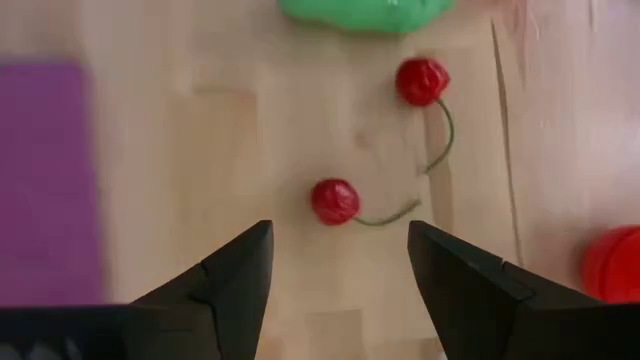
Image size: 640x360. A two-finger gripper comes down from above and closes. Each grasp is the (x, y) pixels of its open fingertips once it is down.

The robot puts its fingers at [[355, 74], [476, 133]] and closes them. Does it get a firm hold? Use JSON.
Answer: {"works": false, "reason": "slips"}

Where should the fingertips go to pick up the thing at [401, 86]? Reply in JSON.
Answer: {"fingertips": [[385, 53], [446, 118]]}

